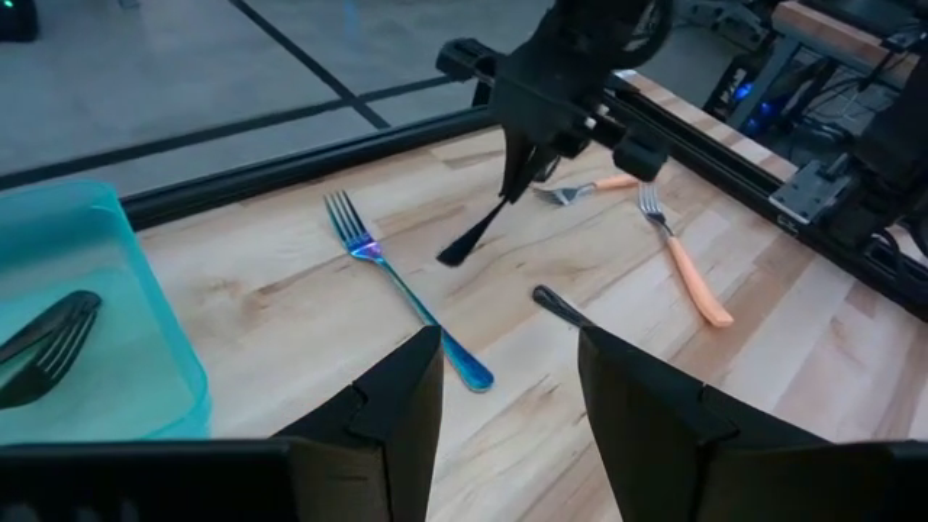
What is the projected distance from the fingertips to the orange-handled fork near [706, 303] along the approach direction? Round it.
Around 29cm forward.
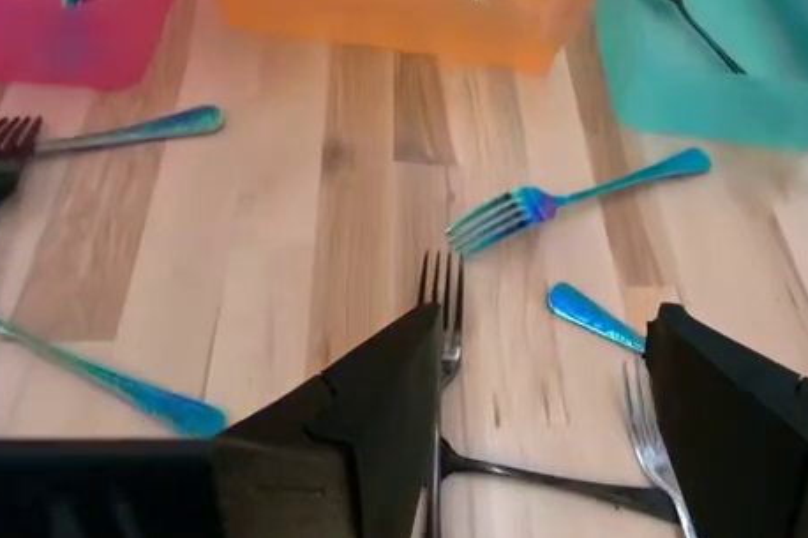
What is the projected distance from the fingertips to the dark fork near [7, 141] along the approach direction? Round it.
Around 20cm forward.
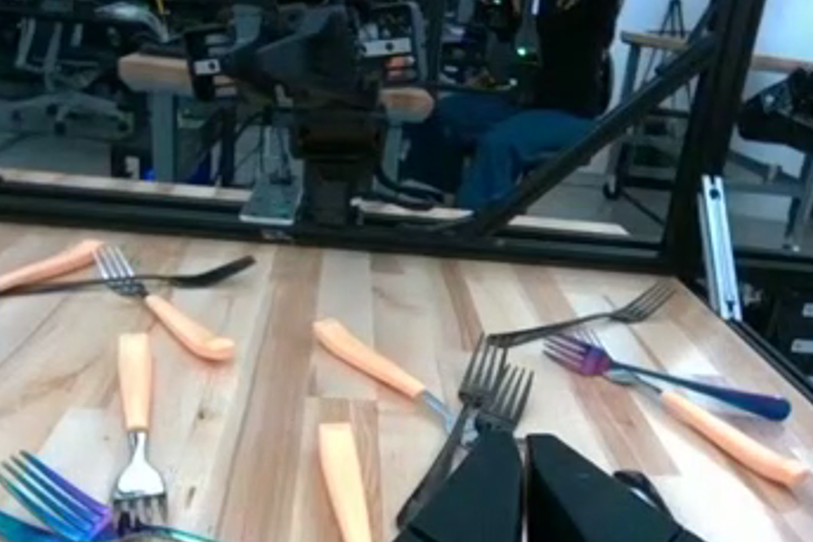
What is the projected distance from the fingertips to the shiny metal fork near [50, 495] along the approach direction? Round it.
Around 21cm forward.
